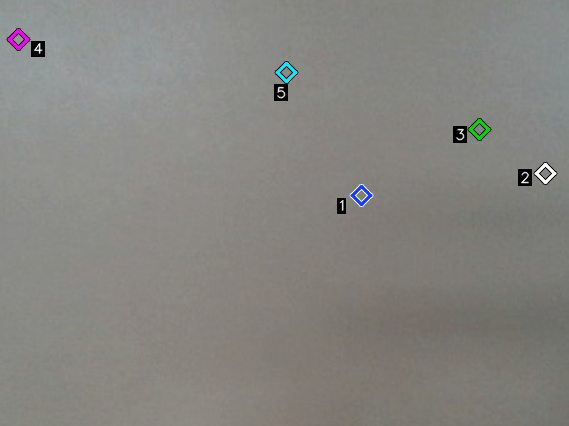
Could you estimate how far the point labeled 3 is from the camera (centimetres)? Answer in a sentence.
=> Along the camera's viewing axis, the point labeled 3 is 62.1 centimeters out.
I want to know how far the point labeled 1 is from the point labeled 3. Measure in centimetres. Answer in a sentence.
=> distance from the point labeled 1 to the point labeled 3 is roughly 12.1 centimeters
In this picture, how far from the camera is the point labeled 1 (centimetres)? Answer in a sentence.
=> In this image, the depth of the point labeled 1 is roughly 63.0 centimeters.
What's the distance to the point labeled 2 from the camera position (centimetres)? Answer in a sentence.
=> The depth of the point labeled 2 is 62.7 centimeters.
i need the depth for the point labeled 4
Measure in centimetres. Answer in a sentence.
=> Along the camera's viewing axis, the point labeled 4 is 61.4 centimeters out.
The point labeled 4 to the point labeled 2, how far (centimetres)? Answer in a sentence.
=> Going straight from the point labeled 4 to the point labeled 2 covers 49.5 centimeters.
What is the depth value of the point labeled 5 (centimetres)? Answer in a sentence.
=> The depth at the point labeled 5 is 61.5 centimeters.
